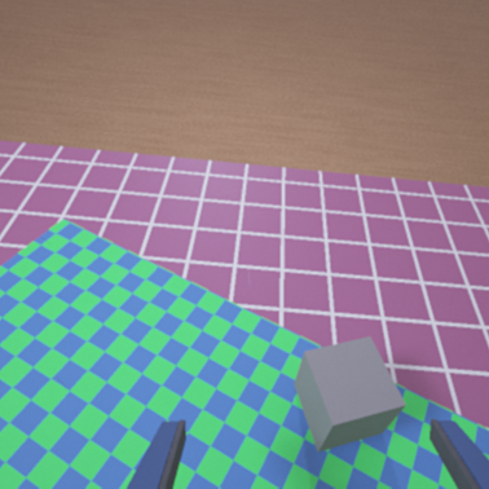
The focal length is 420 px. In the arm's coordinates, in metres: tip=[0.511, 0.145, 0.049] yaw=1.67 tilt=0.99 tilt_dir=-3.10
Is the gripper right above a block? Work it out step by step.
Block: at (347, 393)
Going straight down, the gripper lands at: (287, 472)
Error right in the picture ≈ 0.023 m
Error up in the picture ≈ 0.023 m
Picture right, in the arm's axes = (cos(yaw), sin(yaw)) = (cos(1.67), sin(1.67)) = (-0.099, 0.995)
Picture up, in the arm's axes = (-sin(yaw), cos(yaw)) = (-0.995, -0.099)
Move = error right × picture right + error up × picture up = 0.023 × (-0.099, 0.995) + 0.023 × (-0.995, -0.099) = (-0.025, 0.021) m
Goal = tip + move = (0.511, 0.145) + (-0.025, 0.021) = (0.486, 0.166) m
Length of the move = √((-0.025)² + 0.021²) = 0.033 m
Lined up (within 0.02 m)? 0.033 ≥ 0.02, so no
